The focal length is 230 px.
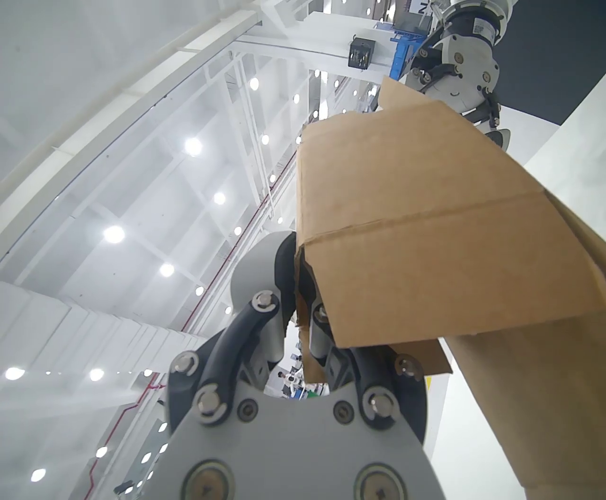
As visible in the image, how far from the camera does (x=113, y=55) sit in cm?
320.9

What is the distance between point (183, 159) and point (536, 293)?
5.921 m

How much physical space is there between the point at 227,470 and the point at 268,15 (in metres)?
6.845

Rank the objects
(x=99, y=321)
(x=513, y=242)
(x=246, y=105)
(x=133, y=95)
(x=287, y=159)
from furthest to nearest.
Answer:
(x=287, y=159) → (x=246, y=105) → (x=99, y=321) → (x=133, y=95) → (x=513, y=242)

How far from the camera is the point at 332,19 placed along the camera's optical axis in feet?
16.407

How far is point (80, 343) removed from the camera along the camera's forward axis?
3.994m

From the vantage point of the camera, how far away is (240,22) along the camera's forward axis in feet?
13.512

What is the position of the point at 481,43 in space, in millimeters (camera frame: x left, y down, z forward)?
(-189, -213, 204)

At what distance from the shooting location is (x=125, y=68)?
11.208 ft

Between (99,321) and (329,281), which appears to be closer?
(329,281)

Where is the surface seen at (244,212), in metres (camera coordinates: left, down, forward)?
(1.692, -1.336, 7.497)

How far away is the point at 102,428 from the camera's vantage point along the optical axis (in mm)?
5149

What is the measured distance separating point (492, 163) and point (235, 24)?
607.8 cm

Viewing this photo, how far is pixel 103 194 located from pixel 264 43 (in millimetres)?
4623

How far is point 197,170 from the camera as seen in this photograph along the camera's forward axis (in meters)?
5.393

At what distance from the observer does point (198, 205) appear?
576.5 centimetres

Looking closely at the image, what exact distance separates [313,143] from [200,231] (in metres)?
6.640

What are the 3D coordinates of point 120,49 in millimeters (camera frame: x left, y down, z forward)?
(2782, -3231, 3258)

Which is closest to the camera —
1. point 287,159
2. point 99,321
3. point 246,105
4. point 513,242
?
point 513,242

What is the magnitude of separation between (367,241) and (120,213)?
5.508m

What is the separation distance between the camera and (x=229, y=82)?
527.2 centimetres

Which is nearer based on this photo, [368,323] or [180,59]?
[368,323]

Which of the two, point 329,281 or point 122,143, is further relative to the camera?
point 122,143
